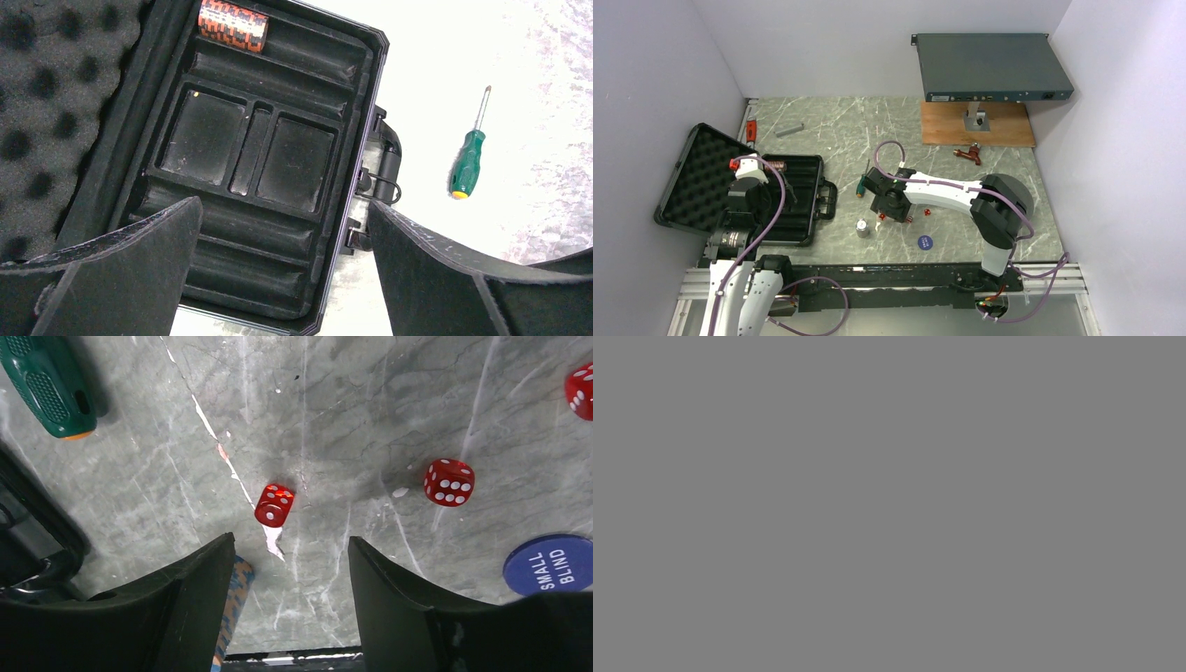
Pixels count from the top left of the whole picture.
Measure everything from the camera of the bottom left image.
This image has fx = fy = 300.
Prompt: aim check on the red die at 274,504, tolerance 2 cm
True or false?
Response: True.

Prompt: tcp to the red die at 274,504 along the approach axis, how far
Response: About 2 cm along the axis.

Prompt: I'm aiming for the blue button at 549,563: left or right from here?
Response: Should be right.

